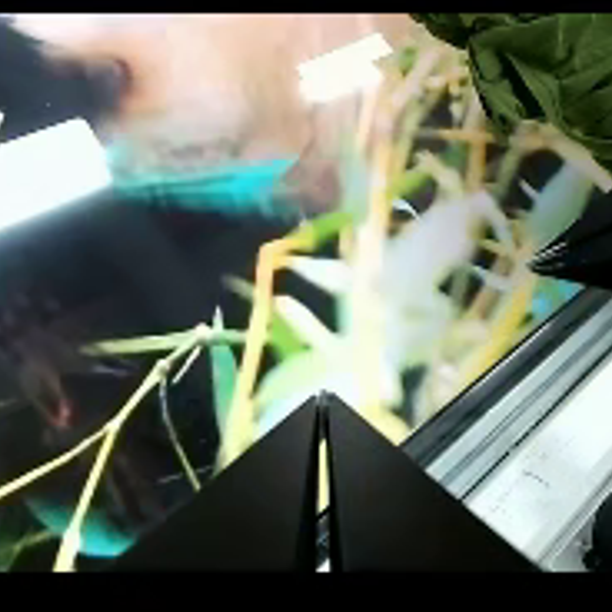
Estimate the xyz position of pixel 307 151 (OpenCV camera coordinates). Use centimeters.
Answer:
(0.1, -12.7, 65.6)

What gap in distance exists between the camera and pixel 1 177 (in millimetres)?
519

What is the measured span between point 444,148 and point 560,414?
266 mm

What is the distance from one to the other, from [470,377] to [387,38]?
1.057ft

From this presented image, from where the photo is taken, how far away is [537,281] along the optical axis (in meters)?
0.761

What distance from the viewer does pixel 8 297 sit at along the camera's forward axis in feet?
1.645

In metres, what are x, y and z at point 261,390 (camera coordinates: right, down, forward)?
(-0.032, 0.061, 0.573)

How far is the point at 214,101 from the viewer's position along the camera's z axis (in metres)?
0.620

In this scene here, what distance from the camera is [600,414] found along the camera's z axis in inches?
29.64

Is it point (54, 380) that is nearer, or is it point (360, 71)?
point (54, 380)

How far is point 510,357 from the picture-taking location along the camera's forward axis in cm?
71.3

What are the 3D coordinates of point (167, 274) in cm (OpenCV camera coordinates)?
(-9.7, -2.2, 56.0)

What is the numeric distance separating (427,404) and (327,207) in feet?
0.587

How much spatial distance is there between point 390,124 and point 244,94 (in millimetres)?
147

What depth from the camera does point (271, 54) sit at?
66.1 cm

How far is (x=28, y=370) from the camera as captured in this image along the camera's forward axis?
0.496 metres

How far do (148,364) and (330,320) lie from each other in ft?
0.508

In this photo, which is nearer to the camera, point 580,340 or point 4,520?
point 4,520

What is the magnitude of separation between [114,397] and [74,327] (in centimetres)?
5.2

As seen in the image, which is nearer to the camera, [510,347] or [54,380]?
[54,380]

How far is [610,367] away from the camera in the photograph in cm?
78.0
